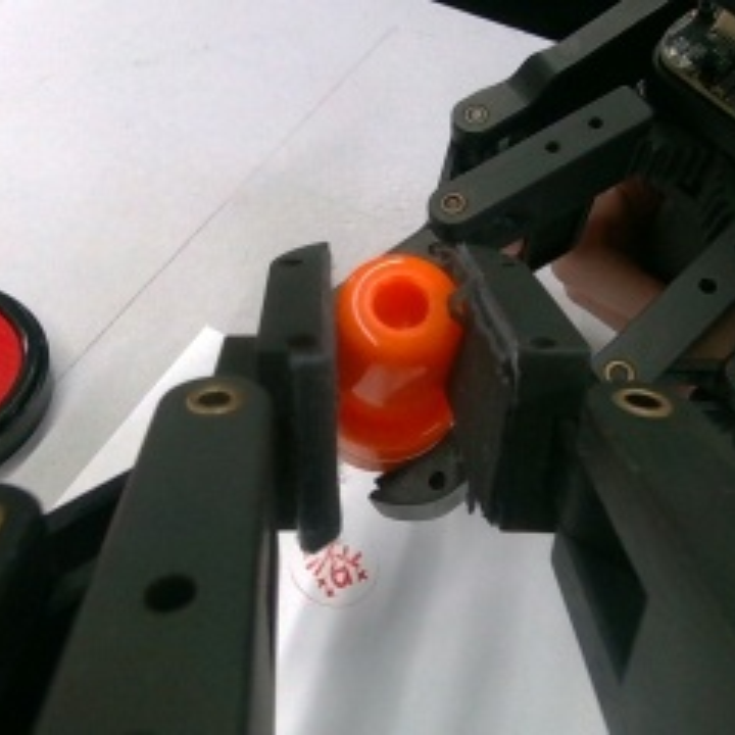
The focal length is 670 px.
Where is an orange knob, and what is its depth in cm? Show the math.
Location: (396, 329)
Opposite edges: (399, 255), (399, 463)
Size in pixels = 463 - 255 = 208 px
Actual size ≈ 3.4 cm
Depth = focal length * actual size / size in pixels = 670 * 3.4 / 208 = 11.0 cm
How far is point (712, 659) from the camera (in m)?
0.05
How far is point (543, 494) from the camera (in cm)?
8.8
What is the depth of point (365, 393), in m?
0.10
